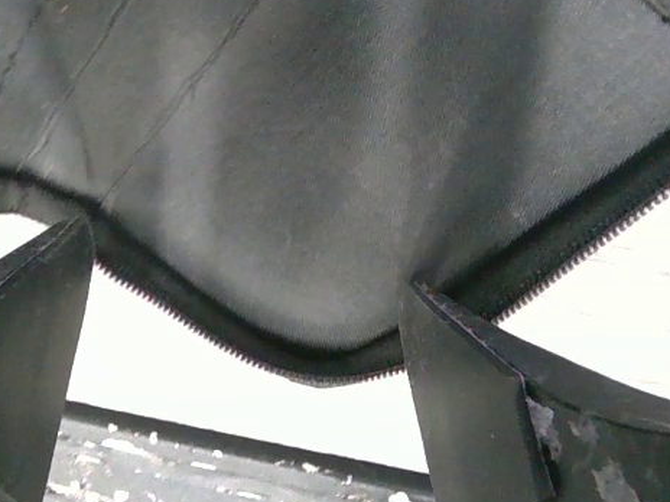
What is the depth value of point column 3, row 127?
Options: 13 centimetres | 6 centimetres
13 centimetres
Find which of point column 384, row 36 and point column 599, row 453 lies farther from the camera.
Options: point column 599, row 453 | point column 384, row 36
point column 384, row 36
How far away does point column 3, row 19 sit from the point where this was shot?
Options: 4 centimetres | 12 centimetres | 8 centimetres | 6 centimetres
12 centimetres
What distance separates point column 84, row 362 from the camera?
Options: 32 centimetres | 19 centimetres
19 centimetres
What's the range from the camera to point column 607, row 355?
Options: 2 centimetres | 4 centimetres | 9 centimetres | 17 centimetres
17 centimetres
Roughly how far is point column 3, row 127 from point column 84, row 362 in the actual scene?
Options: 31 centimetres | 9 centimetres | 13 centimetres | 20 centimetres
9 centimetres
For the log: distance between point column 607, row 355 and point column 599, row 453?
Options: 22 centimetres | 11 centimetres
11 centimetres
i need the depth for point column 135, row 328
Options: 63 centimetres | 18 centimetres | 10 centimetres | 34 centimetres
18 centimetres
